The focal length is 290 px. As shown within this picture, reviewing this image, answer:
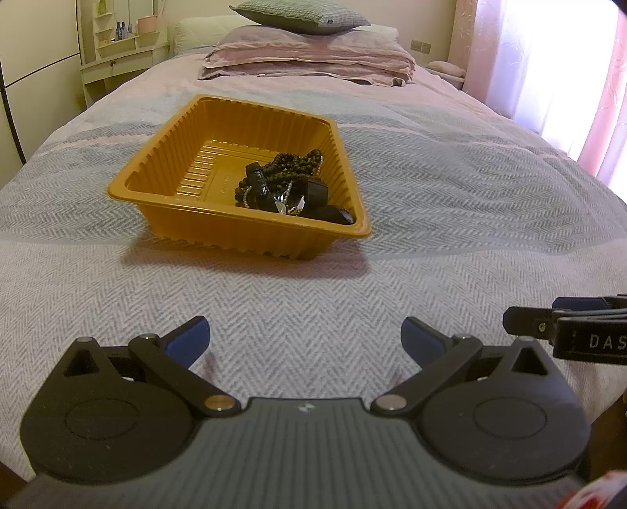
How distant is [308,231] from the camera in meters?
0.210

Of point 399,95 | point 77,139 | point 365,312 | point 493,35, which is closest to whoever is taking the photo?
point 365,312

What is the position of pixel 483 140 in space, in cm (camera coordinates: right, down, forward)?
(39.8, -24.6, 53.9)

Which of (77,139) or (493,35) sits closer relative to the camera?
(77,139)

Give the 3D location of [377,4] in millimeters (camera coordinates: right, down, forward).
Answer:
(505, -1770, 1506)

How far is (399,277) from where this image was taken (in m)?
0.231

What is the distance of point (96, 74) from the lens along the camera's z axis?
1274 millimetres

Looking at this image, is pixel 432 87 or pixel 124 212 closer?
pixel 124 212

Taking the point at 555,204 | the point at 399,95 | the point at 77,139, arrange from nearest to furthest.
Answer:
1. the point at 555,204
2. the point at 77,139
3. the point at 399,95

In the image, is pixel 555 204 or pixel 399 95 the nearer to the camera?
pixel 555 204

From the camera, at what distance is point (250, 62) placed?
809mm

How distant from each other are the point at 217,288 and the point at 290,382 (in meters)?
0.084

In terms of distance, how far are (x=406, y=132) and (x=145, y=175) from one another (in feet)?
1.472

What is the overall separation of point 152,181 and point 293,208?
0.136 metres

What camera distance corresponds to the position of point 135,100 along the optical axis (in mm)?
595

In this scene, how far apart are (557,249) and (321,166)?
1.152 ft

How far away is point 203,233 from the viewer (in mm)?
222

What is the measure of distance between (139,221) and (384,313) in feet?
0.787

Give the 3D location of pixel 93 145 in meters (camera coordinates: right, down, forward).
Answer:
(-0.426, -0.208, 0.440)

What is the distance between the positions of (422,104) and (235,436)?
0.847 metres

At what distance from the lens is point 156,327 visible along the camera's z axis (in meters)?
0.161

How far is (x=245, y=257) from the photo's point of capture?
0.233m

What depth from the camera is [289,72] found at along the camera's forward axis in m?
0.841
